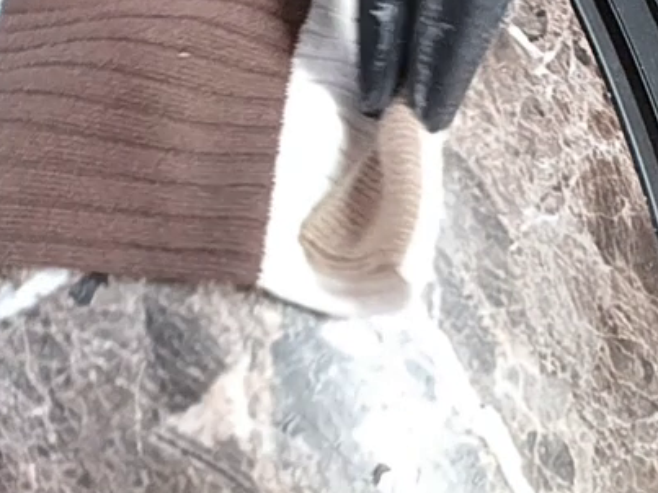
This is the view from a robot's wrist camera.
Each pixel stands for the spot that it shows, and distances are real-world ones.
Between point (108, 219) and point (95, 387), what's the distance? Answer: Roughly 3.0 centimeters
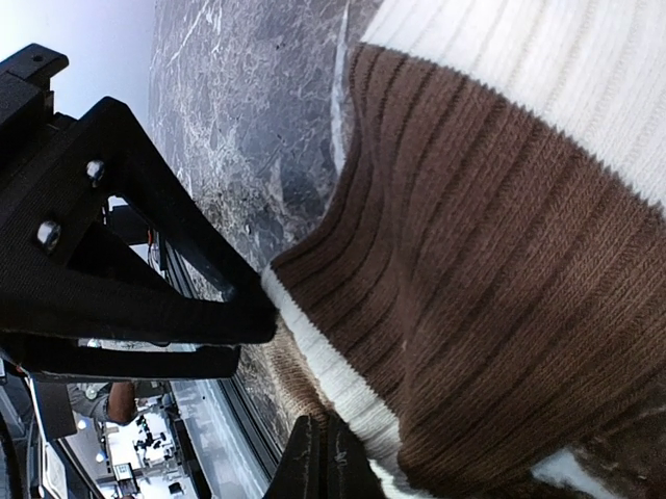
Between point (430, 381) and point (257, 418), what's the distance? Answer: Roughly 14.9 centimeters
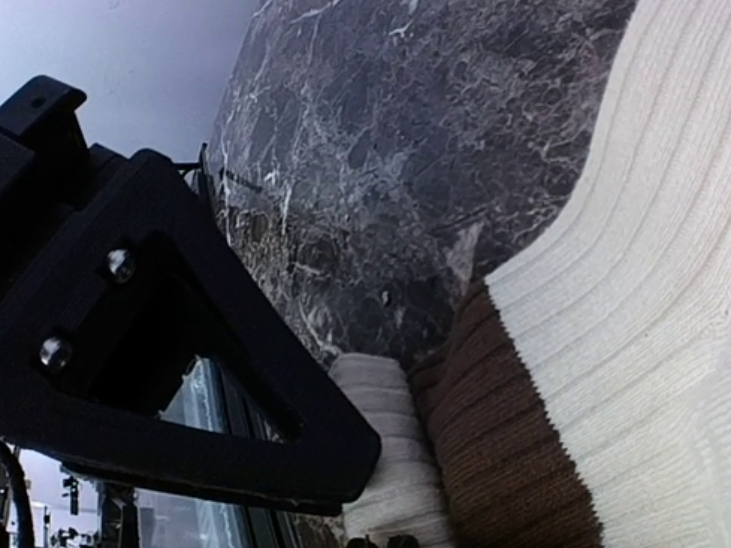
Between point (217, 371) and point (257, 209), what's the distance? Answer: Roughly 11.1 centimeters
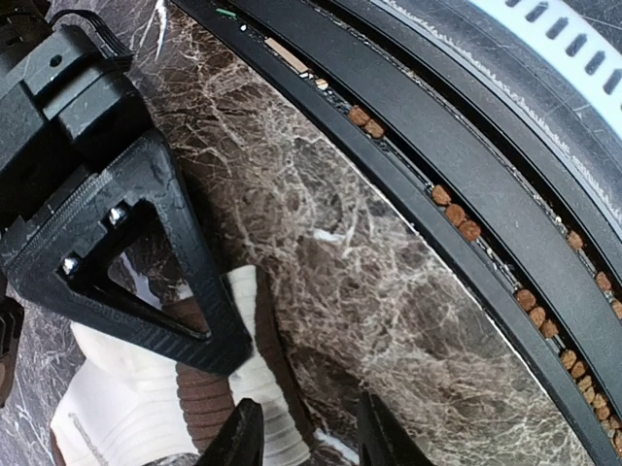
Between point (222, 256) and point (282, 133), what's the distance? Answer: Roughly 5.7 centimeters
